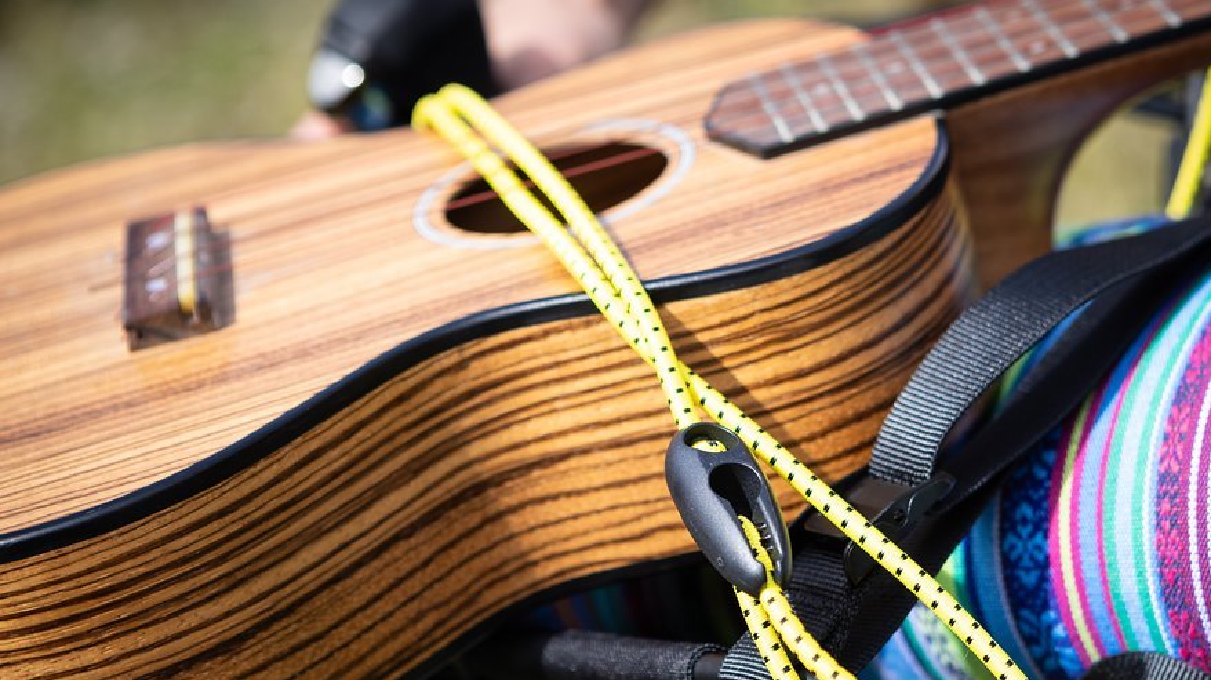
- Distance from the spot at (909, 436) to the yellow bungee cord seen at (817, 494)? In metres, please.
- 0.038 m
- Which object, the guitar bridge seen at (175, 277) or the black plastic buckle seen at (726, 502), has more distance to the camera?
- the guitar bridge
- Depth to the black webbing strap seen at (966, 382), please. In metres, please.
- 0.562 m
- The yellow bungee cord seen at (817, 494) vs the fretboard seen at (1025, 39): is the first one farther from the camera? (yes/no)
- no
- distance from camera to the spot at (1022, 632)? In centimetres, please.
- 57.6 cm
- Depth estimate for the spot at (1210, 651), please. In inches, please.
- 21.2 in
